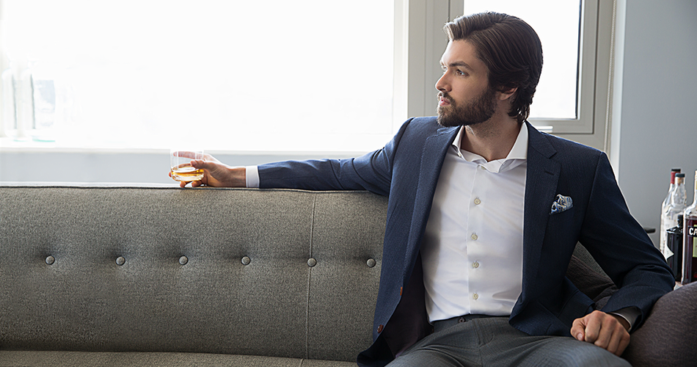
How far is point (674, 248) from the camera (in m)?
1.58
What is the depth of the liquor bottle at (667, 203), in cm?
185.1
